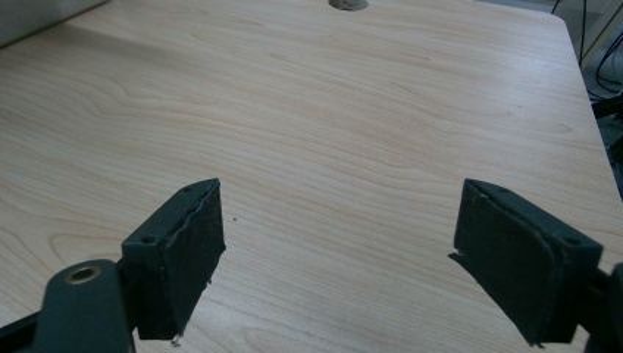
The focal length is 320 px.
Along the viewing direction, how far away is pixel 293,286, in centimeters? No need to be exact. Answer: 15
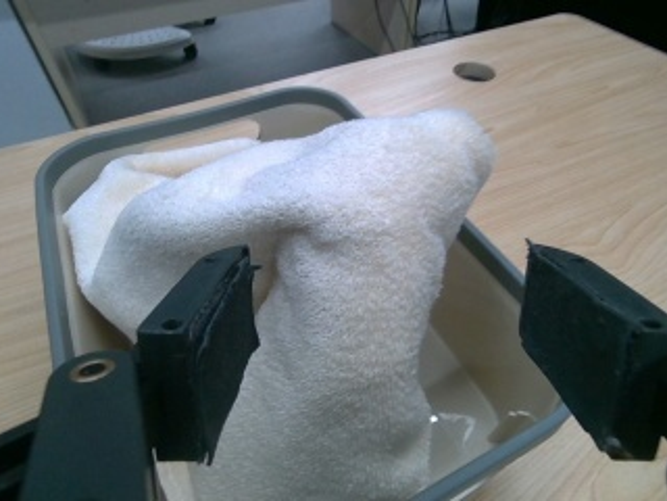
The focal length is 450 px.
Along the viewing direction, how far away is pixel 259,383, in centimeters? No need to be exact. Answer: 15
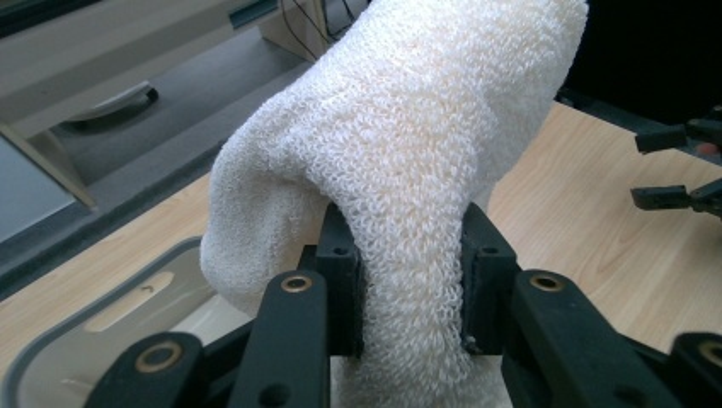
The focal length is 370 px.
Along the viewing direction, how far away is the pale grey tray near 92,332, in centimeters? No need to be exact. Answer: 33
